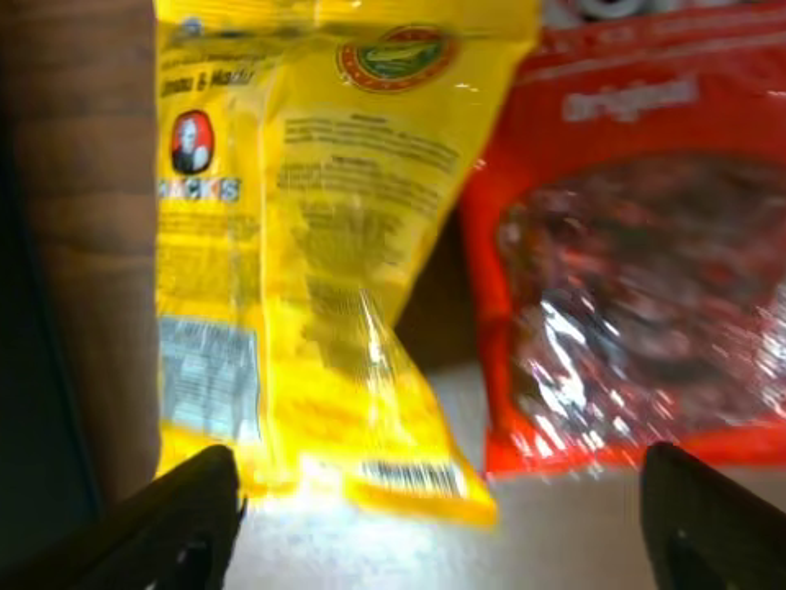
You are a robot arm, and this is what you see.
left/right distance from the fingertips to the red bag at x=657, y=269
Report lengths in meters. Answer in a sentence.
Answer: Measured left/right from the fingertips, the red bag at x=657, y=269 sits 0.058 meters right.
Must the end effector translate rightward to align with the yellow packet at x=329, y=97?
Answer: No
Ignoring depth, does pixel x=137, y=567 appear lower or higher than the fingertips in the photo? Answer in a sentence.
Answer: In the photo, pixel x=137, y=567 appears lower than the fingertips.
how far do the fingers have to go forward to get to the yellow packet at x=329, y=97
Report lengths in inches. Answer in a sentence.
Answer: Along where the gripper points, the separation between its tips and the yellow packet at x=329, y=97 is 2.2 inches.
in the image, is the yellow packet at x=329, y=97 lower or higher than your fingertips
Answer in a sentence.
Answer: In the image, the yellow packet at x=329, y=97 appears higher than the fingertips.
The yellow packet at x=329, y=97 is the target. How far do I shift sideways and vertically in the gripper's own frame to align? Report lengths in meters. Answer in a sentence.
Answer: In the gripper frame, pointing the fingers straight at the yellow packet at x=329, y=97 calls for a shift of 0.023 meters left and 0.061 meters up.
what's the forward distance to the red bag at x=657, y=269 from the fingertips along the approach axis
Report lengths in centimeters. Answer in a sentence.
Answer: In the gripper's forward direction, the gap from the tips to the red bag at x=657, y=269 measures 5.5 centimeters.
